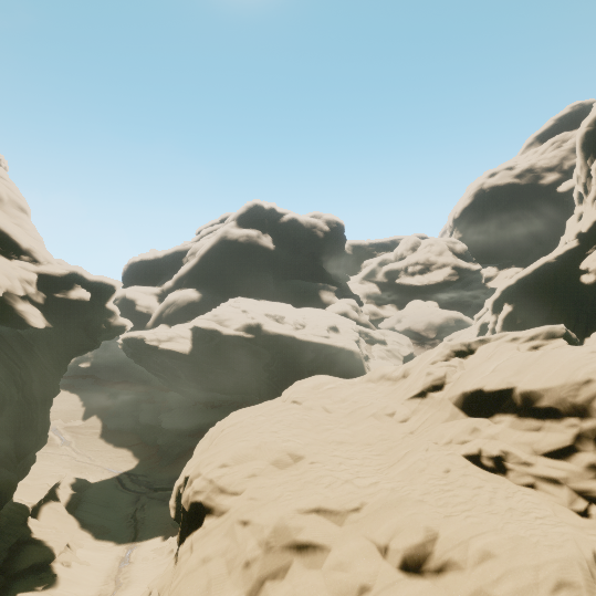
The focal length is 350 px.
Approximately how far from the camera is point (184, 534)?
13.5 meters

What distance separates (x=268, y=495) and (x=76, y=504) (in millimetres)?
31680

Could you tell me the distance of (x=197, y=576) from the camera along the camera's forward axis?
10.3 meters

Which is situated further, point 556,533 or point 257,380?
point 257,380

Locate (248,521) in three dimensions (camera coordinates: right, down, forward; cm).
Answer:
(-169, 751, 1151)

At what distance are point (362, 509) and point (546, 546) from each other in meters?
4.86

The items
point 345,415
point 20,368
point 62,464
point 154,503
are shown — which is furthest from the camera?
point 62,464

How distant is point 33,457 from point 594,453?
3617 cm

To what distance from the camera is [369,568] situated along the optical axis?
961cm

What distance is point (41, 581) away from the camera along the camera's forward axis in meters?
20.0

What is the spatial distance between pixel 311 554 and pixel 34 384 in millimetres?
26015

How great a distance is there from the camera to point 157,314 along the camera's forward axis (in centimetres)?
7188

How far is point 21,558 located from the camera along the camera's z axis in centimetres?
2075

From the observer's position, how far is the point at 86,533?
2848 centimetres

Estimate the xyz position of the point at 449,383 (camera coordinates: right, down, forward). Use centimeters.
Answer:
(759, 438, 1825)

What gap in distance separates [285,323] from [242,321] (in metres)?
7.05

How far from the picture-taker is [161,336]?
147 feet

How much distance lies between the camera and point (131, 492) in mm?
38228

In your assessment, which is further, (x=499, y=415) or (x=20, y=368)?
(x=20, y=368)

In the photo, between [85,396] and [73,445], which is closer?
[73,445]

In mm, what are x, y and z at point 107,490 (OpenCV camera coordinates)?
(-21420, 21713, 37779)

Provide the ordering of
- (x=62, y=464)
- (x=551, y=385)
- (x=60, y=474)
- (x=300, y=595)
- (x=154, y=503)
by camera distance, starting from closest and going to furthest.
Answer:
(x=300, y=595) → (x=551, y=385) → (x=60, y=474) → (x=154, y=503) → (x=62, y=464)

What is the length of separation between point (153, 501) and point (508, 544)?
3769cm
